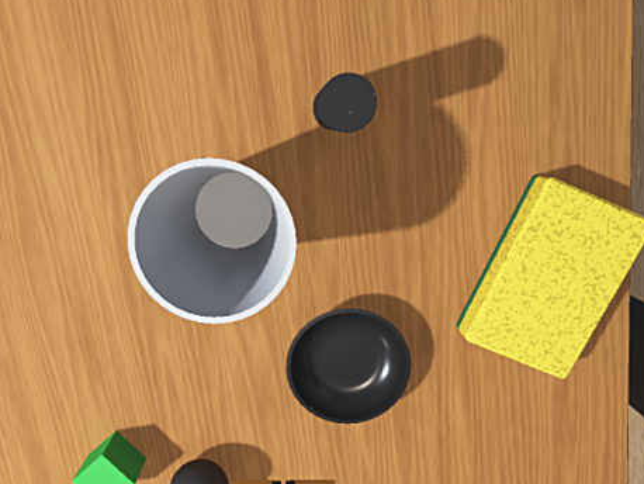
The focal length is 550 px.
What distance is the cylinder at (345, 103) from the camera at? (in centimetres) 26.7 cm
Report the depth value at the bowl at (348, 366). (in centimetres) 38.4 cm
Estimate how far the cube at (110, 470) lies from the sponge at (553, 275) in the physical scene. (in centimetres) 31.9 cm
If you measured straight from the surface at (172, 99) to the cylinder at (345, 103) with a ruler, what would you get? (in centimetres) 13.3 cm
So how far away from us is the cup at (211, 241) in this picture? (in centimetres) 35.9 cm
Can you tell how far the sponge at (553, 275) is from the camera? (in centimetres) 35.5 cm
